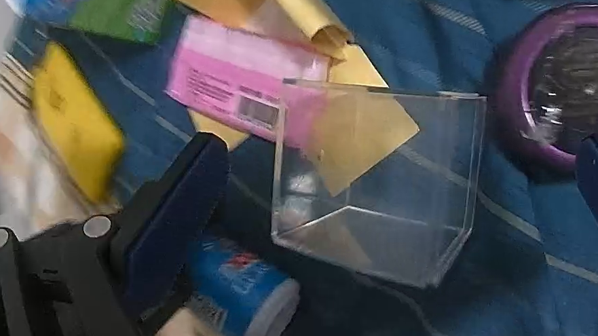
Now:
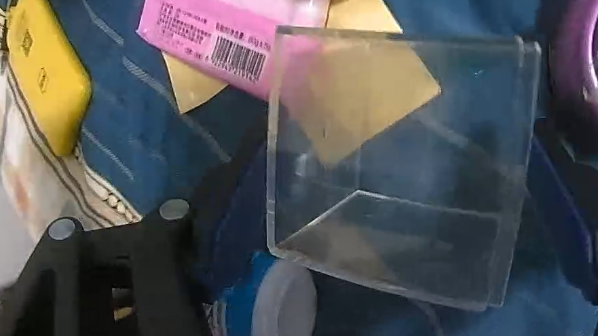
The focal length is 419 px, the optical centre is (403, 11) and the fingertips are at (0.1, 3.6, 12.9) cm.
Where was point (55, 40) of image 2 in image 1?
[86, 99]
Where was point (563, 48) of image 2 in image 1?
[505, 96]
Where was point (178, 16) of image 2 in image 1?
[204, 80]
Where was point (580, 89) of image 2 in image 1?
[518, 129]
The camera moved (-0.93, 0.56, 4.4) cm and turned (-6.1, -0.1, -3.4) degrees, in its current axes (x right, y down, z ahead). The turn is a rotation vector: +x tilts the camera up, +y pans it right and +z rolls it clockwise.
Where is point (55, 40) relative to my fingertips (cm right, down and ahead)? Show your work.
In image 1: (86, 99)
Lens distortion: too large to triangulate
Depth by eye ≈ 20.7 cm
Right of the camera ≈ -23.2 cm
Down from the camera ≈ 1.9 cm
From the fingertips = (right, down, depth) − fingertips = (-23.2, 1.9, 20.7) − (0.1, 3.6, 12.9) = (-23.3, -1.7, 7.8) cm
Between the fingers? no
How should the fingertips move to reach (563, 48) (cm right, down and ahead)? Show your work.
In image 1: (505, 96)
Lens distortion: too large to triangulate
Depth by eye ≈ 12.8 cm
Right of the camera ≈ 5.2 cm
Down from the camera ≈ 1.2 cm
From the fingertips = (right, down, depth) − fingertips = (5.2, 1.2, 12.8) − (0.1, 3.6, 12.9) = (5.1, -2.4, -0.1) cm
Between the fingers? no
